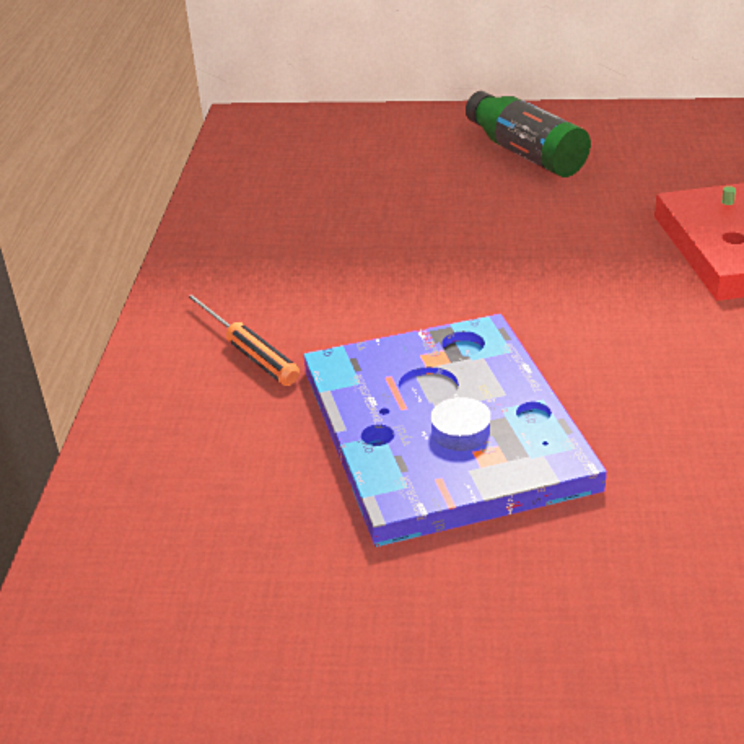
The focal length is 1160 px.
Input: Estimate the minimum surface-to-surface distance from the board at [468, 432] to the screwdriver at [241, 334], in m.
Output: 0.005 m
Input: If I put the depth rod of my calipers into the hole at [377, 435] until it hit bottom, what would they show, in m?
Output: 0.015 m
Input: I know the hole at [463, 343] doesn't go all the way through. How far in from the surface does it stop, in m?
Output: 0.008 m
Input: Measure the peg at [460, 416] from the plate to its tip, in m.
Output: 0.012 m
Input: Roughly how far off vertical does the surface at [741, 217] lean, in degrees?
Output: 90°
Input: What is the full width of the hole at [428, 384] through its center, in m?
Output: 0.040 m
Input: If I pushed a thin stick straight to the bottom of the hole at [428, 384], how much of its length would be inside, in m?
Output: 0.005 m
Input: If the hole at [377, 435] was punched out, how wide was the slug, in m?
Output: 0.021 m
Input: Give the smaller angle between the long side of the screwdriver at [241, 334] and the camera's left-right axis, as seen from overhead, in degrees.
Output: 52°
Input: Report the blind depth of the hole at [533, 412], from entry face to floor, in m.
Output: 0.006 m
